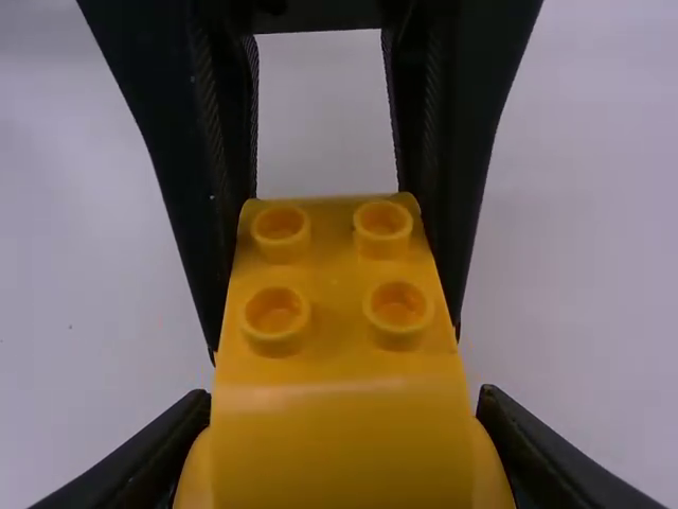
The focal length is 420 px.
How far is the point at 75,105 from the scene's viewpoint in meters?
0.217

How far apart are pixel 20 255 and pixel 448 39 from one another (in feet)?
0.523

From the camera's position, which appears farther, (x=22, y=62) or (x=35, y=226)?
(x=22, y=62)

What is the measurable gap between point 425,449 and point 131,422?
8.6 centimetres

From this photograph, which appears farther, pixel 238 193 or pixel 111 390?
pixel 111 390

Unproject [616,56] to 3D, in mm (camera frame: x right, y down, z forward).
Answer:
(166, -122, 247)

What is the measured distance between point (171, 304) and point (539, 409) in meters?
0.111

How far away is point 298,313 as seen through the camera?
0.062 meters

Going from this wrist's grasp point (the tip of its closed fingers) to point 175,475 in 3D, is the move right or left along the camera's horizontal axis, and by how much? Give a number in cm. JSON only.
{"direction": "left", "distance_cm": 3.0}

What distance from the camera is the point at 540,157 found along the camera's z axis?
0.181m

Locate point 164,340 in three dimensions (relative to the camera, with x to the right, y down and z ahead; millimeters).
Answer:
(-52, 24, 123)

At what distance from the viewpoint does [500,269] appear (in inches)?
5.49

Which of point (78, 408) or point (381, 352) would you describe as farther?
point (78, 408)

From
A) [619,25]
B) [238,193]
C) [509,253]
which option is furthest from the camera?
[619,25]

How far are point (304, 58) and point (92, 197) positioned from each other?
15.0 centimetres

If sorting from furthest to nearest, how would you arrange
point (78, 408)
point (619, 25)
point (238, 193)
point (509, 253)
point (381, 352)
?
point (619, 25)
point (509, 253)
point (78, 408)
point (238, 193)
point (381, 352)

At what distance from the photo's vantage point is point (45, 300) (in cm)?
13.3

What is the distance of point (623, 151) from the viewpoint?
184 mm

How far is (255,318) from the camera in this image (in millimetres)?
62

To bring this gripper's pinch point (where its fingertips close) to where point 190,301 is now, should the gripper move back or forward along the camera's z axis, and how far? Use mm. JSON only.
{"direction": "forward", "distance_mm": 37}

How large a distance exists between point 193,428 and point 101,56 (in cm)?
26.7

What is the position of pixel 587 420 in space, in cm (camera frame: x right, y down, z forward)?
(6.4, 4.1, 10.6)

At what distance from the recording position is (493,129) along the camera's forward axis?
62 millimetres

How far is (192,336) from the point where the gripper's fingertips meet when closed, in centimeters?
5.5

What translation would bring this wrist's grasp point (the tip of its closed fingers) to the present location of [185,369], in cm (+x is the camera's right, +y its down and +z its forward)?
(-4.4, -0.4, 2.2)

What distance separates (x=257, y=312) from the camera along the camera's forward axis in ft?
0.204

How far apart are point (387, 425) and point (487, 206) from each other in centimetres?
12.6
